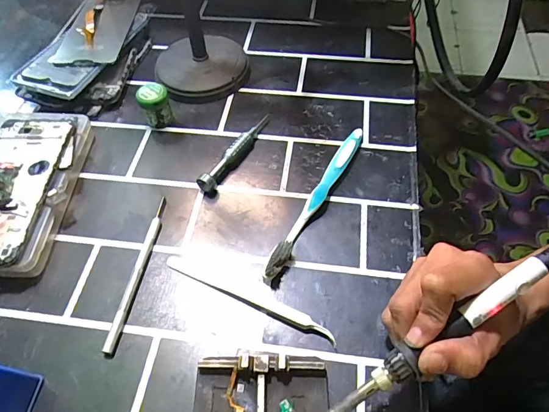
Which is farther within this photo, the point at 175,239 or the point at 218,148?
the point at 218,148

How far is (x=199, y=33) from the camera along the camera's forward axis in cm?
47.0

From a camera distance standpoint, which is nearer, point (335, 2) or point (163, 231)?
point (163, 231)

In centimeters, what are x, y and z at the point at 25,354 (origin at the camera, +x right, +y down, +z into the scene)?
(-18.5, 11.0, 30.8)

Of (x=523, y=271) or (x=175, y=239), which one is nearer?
(x=523, y=271)

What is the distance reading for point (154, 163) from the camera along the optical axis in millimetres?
412

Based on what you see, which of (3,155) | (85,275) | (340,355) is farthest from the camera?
(3,155)

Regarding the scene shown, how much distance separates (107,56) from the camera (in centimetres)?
45.1

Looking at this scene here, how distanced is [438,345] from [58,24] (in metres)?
0.55

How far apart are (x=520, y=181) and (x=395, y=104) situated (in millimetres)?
1147

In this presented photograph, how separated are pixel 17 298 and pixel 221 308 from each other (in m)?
0.17

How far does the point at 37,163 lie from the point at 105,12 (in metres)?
0.25

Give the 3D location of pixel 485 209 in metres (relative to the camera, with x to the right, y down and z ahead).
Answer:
(0.666, 0.011, 1.313)

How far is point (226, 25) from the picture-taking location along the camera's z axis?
53.9 centimetres

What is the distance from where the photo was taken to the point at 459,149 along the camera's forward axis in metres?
1.45

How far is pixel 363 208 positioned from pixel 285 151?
0.320 ft

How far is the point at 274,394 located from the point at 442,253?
0.15 metres

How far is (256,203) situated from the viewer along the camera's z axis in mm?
379

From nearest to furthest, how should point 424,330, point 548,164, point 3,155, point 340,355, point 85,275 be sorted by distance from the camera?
point 424,330 < point 340,355 < point 85,275 < point 3,155 < point 548,164

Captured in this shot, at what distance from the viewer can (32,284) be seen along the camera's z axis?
34.0 centimetres

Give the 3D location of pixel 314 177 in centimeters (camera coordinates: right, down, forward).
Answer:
(3.8, -2.7, 39.6)

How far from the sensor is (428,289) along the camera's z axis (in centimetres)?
24.4

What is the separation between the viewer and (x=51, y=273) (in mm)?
346
